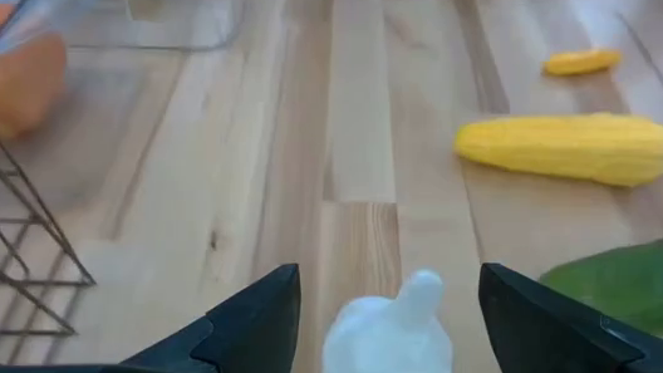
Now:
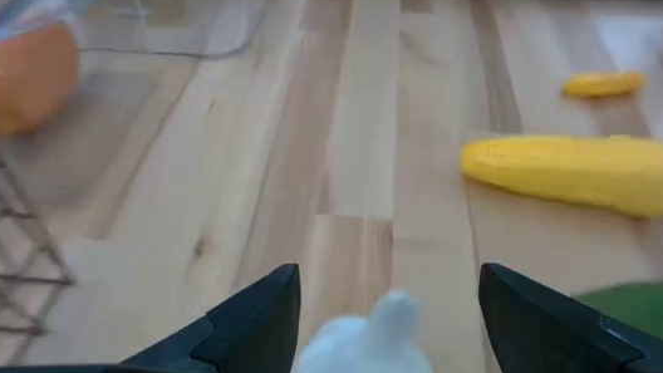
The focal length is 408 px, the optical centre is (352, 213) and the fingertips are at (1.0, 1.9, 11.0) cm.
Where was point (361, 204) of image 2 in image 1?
[364, 189]
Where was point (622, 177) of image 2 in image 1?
[604, 152]
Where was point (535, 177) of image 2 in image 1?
[526, 156]
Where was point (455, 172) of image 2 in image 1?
[451, 154]
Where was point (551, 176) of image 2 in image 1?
[541, 154]
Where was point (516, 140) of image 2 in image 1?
[506, 121]
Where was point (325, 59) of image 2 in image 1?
[313, 49]
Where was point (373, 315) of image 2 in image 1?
[398, 293]
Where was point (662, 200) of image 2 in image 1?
[641, 171]
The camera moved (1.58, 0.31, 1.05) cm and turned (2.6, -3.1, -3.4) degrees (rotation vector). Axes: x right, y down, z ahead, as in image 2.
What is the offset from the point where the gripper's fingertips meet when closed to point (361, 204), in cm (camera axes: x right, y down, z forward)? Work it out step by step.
In image 1: (364, 189)
Lens distortion: small
With the camera's turn undone = (364, 189) rotated by (-2.6, 3.1, 3.4) degrees = (387, 209)
Shift in x = 387 - 361 = 26 px
Pixels from centre = 387 - 352 = 35 px
Depth = (focal length · move right - pixels from centre · move ahead) / shift = (408 · 1.58 - 35 · 1.05) / 26 = (644.64 - 36.75) / 26 = 607.89 / 26 = 23.4 cm
Right of the camera = (x - centre x) · depth / focal length = (361 - 352) · 23.4 / 408 = 0.5 cm
Down from the camera = (y - centre y) · depth / focal length = (204 - 213) · 23.4 / 408 = -0.5 cm
Offset = (right, down, depth) - fingertips = (0.5, -0.5, 23.4) - (1.0, 1.9, 11.0) = (-0.5, -2.4, 12.4) cm
Would the fingertips close on that exact spot? no
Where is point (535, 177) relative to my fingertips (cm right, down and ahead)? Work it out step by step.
In image 1: (526, 156)
Lens distortion: small
With the camera's turn undone = (526, 156) rotated by (-2.6, 3.1, 3.4) degrees = (554, 185)
Shift in x = 554 - 535 = 19 px
Pixels from centre = 554 - 352 = 202 px
Depth = (focal length · move right - pixels from centre · move ahead) / shift = (408 · 1.58 - 202 · 1.05) / 19 = (644.64 - 212.1) / 19 = 432.54 / 19 = 22.8 cm
Right of the camera = (x - centre x) · depth / focal length = (535 - 352) · 22.8 / 408 = 10.2 cm
Down from the camera = (y - centre y) · depth / focal length = (177 - 213) · 22.8 / 408 = -2.0 cm
Offset = (right, down, depth) - fingertips = (10.2, -2.0, 22.8) - (1.0, 1.9, 11.0) = (9.2, -3.9, 11.8) cm
Would the fingertips close on that exact spot? no
